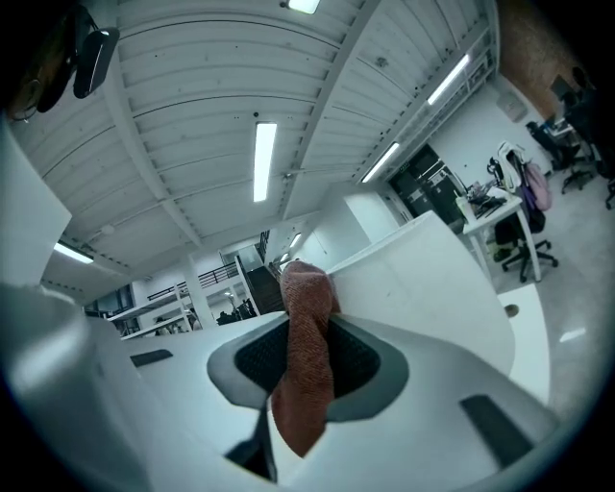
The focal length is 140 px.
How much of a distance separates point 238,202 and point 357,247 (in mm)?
2821

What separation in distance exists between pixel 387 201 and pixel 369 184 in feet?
2.456

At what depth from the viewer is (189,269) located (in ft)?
8.220

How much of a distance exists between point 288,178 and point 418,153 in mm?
3958

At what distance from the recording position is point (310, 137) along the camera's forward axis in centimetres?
176.4

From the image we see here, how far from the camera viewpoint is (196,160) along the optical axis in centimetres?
138.5

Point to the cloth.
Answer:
(306, 356)

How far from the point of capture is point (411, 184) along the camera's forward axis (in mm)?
3754

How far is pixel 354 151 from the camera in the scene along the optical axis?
106.00 inches

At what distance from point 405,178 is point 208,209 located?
524.5 centimetres

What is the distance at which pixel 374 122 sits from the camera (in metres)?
2.092

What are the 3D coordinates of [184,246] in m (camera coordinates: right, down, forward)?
(-2.707, 0.095, 2.585)

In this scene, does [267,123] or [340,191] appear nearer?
[267,123]

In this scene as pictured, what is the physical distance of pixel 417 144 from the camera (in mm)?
2895

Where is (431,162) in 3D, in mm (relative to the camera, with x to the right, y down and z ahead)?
(3429, -2209, 3015)

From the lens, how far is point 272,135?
1.238m

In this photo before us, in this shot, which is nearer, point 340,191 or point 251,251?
point 340,191

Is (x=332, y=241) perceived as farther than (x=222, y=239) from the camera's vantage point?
Yes
